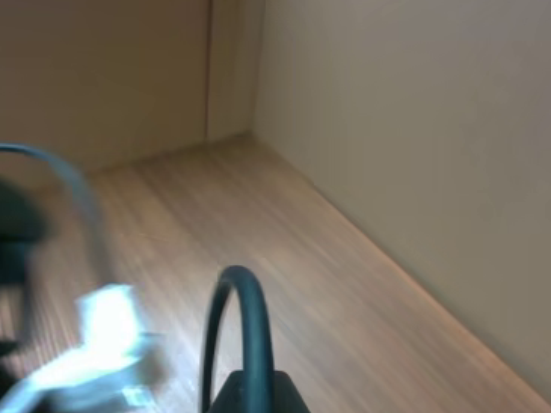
Is the distance from the camera to the point at (175, 272) greater than the distance to the point at (509, 183)?
yes
Would the point at (175, 290) be more than 100 cm from the camera in this shot?
no
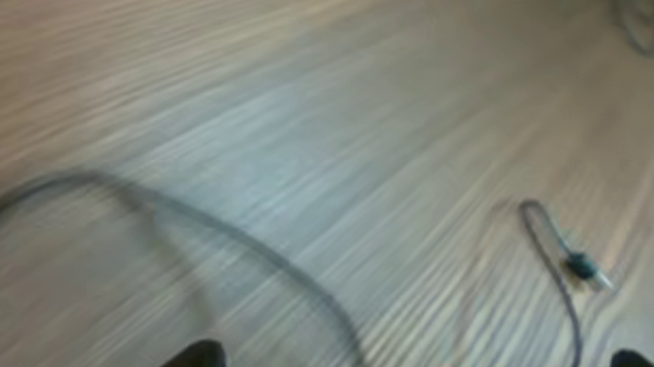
Is the distance from the camera to the point at (95, 108) greater than the distance to the point at (220, 85)?
no
Would the point at (36, 55) be more than 60 cm from the camera in this shot?
no
